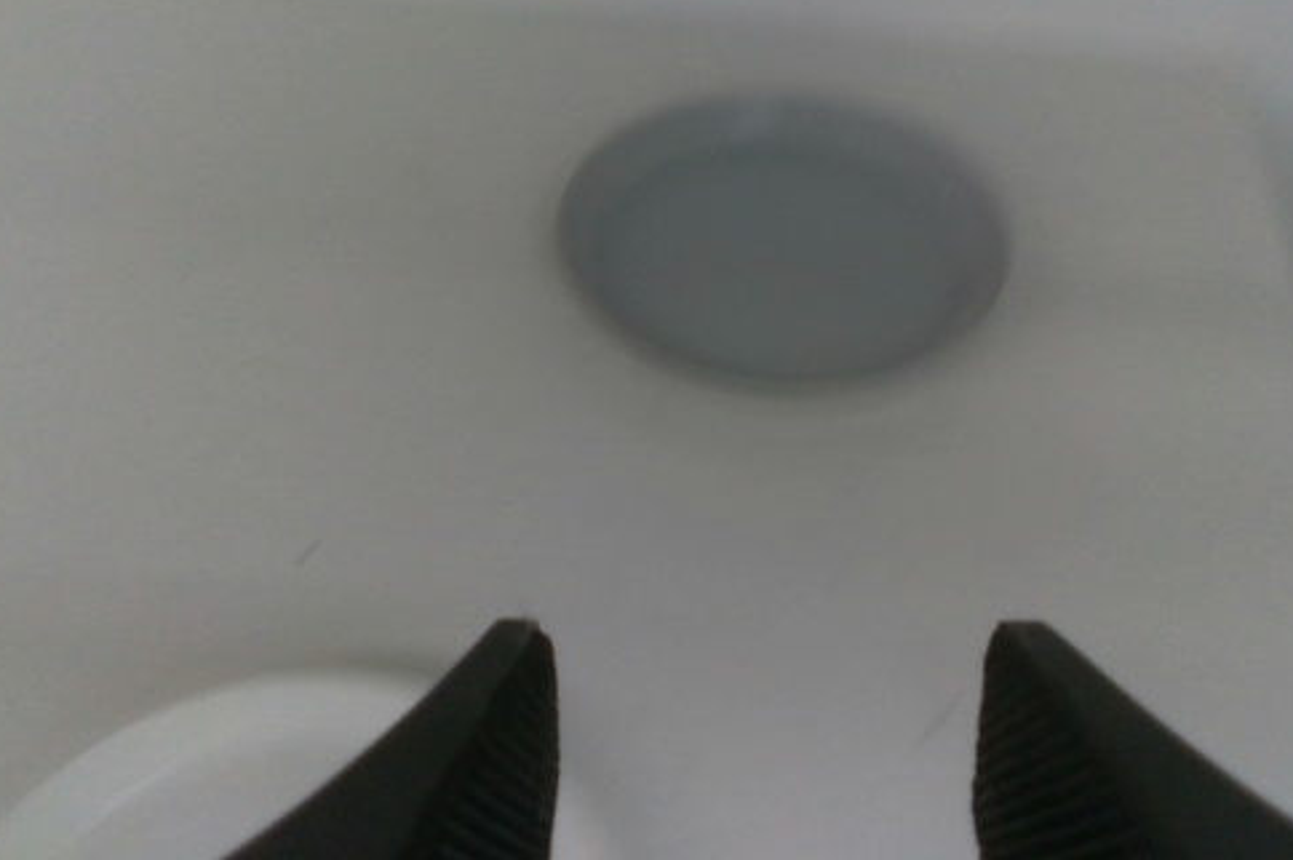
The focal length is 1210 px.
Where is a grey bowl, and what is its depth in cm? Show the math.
Location: (786, 239)
Opposite edges: (559, 239), (1008, 239)
Apparent span = 1008 - 559 = 449 px
Actual span ≈ 18.4 cm
Depth = focal length * actual span / apparent span = 1210 * 18.4 / 449 = 49.6 cm
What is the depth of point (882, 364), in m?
0.459
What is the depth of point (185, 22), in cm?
58.7
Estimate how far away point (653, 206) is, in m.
0.510
